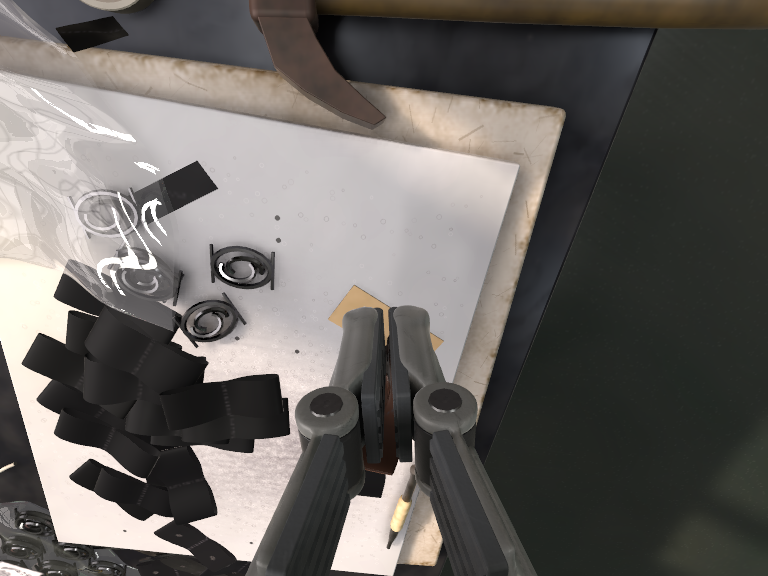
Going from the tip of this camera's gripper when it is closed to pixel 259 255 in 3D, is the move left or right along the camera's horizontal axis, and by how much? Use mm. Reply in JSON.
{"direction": "left", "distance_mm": 63}

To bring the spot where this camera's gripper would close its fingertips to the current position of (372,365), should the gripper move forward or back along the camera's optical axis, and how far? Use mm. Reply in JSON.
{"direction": "back", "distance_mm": 21}

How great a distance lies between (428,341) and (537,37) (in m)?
0.157

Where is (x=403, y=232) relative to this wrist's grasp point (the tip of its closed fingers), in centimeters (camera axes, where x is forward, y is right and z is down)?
(7.2, 0.8, -5.0)

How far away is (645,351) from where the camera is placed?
3.864 feet

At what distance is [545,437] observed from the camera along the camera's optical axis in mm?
1327

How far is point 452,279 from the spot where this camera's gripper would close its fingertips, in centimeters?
9.5

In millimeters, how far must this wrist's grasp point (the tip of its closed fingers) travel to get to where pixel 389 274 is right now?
88

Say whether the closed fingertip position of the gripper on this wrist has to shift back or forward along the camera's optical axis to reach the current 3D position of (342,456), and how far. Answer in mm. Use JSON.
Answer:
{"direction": "back", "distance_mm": 42}

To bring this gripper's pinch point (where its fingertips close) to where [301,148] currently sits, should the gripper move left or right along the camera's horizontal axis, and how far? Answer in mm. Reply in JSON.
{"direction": "left", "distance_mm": 38}

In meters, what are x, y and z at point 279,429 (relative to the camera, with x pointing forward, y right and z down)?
(0.253, -0.063, 0.085)

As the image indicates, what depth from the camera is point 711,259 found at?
1.052 metres

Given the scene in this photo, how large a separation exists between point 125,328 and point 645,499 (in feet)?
5.791

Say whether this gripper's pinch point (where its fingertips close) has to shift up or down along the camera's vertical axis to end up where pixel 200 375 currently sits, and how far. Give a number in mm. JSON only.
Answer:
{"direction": "down", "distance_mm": 26}

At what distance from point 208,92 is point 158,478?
243mm

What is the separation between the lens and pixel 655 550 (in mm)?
1588

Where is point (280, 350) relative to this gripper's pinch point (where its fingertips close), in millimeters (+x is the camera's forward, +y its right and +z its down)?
(104, -60, 12)

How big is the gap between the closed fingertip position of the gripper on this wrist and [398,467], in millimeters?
176

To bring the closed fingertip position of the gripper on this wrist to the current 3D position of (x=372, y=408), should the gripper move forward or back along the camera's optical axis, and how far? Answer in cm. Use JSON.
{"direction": "back", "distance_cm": 3.0}

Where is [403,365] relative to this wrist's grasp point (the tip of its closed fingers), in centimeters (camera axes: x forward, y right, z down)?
(-2.2, 0.4, -0.3)
